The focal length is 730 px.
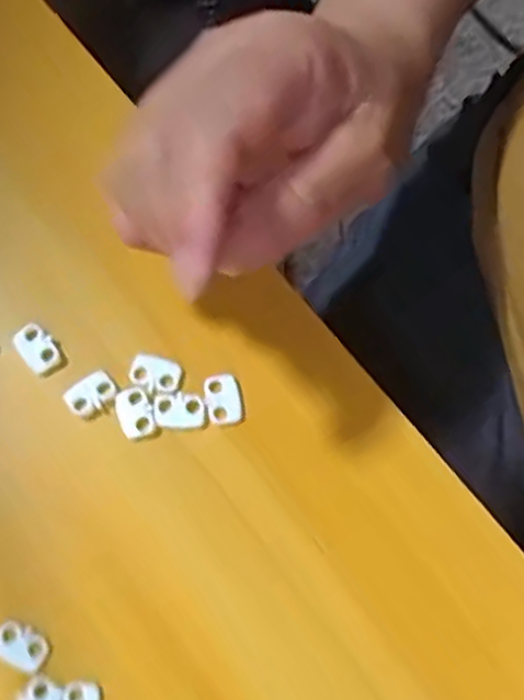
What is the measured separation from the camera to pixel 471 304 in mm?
403

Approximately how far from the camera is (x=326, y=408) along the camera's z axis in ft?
0.886

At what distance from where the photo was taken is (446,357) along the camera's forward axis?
407 mm

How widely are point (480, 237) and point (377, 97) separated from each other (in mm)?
129

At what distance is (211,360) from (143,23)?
0.455 metres

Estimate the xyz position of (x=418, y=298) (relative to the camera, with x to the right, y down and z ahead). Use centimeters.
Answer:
(8.2, -2.4, 40.0)

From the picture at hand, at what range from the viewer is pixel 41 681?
22.9 centimetres

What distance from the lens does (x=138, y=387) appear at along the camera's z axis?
268mm

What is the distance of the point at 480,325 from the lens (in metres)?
0.405

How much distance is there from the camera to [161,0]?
24.75 inches

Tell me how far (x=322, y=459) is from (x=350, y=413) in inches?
0.77

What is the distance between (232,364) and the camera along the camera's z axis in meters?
0.271

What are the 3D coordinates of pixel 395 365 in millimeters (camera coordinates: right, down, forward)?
(72, 12, 407)

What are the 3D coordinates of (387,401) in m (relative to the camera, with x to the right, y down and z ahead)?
(0.045, 0.020, 0.269)

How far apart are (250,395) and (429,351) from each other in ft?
0.546

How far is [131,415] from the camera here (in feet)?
0.863
